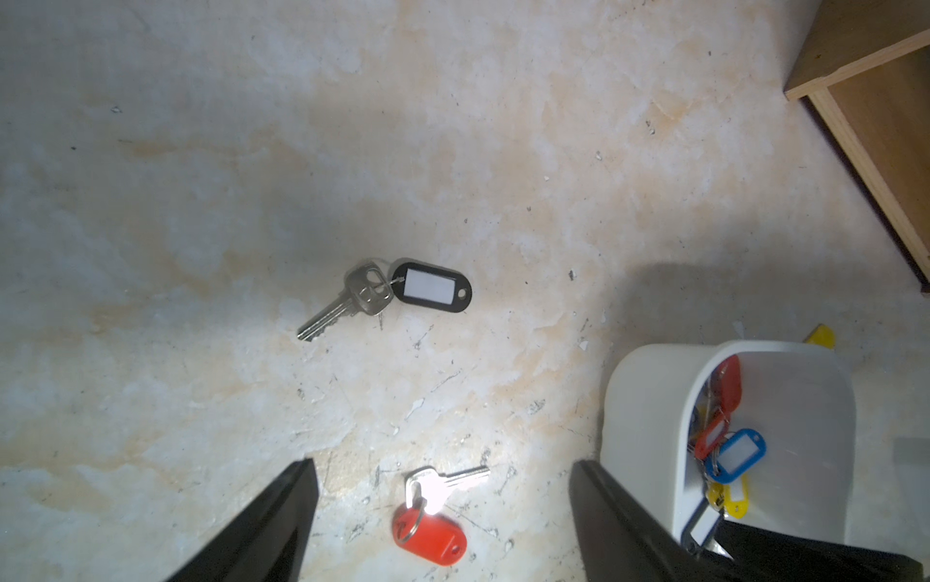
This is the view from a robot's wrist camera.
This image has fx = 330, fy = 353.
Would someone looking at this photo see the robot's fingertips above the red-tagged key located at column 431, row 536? yes
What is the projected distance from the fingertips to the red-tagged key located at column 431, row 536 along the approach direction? 0.045 m
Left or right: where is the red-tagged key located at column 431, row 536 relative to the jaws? left
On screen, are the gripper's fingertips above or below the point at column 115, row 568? above
